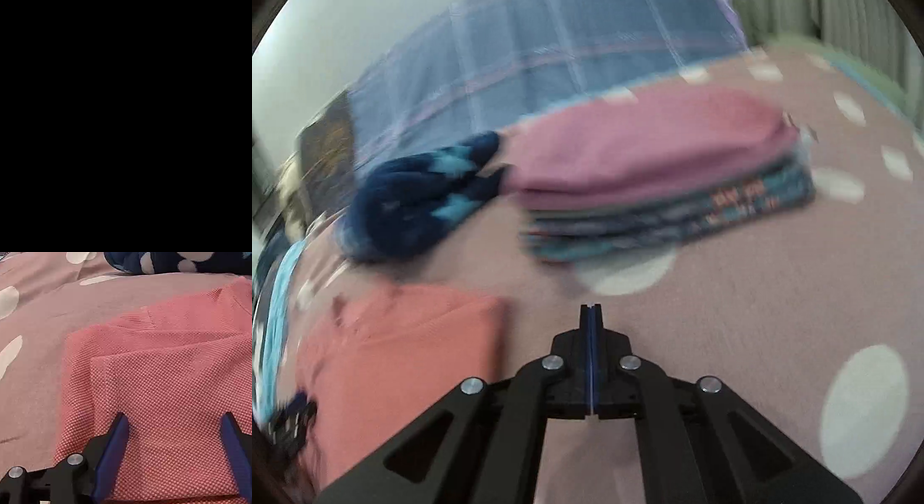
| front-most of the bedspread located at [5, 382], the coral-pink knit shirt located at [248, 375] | The coral-pink knit shirt. |
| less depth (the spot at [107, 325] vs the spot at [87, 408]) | The spot at [87, 408]. |
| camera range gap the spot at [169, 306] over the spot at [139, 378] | 45 millimetres. |
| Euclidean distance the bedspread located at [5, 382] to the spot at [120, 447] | 141 millimetres. |
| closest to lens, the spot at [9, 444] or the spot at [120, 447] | The spot at [120, 447]. |
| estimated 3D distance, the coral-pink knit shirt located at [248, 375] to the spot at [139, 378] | 69 millimetres. |
